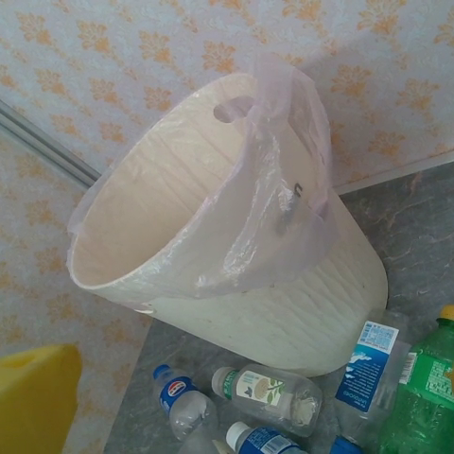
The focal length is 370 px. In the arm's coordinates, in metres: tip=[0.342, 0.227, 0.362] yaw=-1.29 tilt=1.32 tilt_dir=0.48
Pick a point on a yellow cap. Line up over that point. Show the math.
Yellow cap: pixel (453, 312)
Spot straight below the gripper: below the image
Error right in the image ≈ 0.008 m
Error up in the image ≈ 0.159 m
Image right, in the arm's axes = (cos(yaw), sin(yaw)) = (cos(-1.29), sin(-1.29)) = (0.277, -0.961)
Image up, in the arm's axes = (-sin(yaw), cos(yaw)) = (0.961, 0.277)
Move = error right · image right + error up · image up = 0.008 · (0.277, -0.961) + 0.159 · (0.961, 0.277) = (0.155, 0.036) m
New position = tip + move = (0.342, 0.227) + (0.155, 0.036) = (0.497, 0.263) m
Distance to move = √(0.155² + 0.036²) = 0.159 m
Lined up before the move (within 0.02 m)? 0.159 ≥ 0.02, so no
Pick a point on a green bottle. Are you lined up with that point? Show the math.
Green bottle: pixel (424, 423)
Spot straight below the gripper: below the image
Error right in the image ≈ -0.050 m
Error up in the image ≈ 0.066 m
Image right, in the arm's axes = (cos(yaw), sin(yaw)) = (cos(-1.29), sin(-1.29)) = (0.277, -0.961)
Image up, in the arm's axes = (-sin(yaw), cos(yaw)) = (0.961, 0.277)
Move = error right · image right + error up · image up = -0.050 · (0.277, -0.961) + 0.066 · (0.961, 0.277) = (0.050, 0.066) m
New position = tip + move = (0.342, 0.227) + (0.050, 0.066) = (0.392, 0.293) m
Distance to move = √(0.050² + 0.066²) = 0.083 m
Lined up (within 0.02 m)? 0.083 ≥ 0.02, so no
